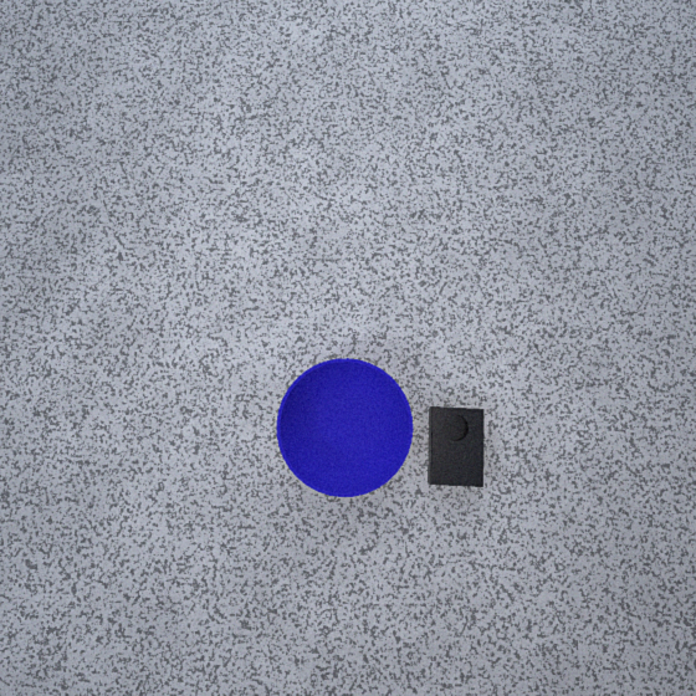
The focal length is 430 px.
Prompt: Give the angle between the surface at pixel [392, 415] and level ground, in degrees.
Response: 43°

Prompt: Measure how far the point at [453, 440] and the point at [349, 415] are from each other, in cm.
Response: 8.9 cm

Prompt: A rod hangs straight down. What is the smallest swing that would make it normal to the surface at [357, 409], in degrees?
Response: 0°

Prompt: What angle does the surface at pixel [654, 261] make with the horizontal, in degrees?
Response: 0°

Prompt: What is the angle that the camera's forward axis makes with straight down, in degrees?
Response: 8°

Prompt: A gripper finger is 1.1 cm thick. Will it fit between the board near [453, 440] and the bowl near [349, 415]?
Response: yes

